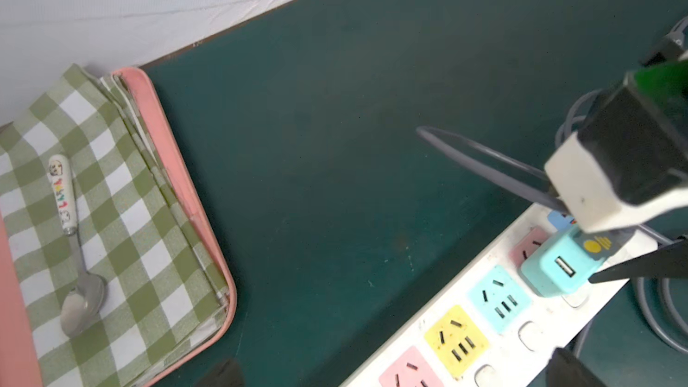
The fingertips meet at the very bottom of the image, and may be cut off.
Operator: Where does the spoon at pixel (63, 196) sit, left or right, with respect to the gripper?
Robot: Left.
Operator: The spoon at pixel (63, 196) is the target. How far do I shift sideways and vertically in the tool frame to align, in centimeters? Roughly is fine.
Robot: Left 31 cm, down 5 cm.
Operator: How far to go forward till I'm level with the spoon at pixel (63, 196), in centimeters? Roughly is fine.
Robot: About 21 cm.
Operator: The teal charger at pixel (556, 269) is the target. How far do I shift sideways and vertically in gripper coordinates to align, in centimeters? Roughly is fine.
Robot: Right 10 cm, down 3 cm.
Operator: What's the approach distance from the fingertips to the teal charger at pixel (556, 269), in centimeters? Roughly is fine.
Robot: About 8 cm.
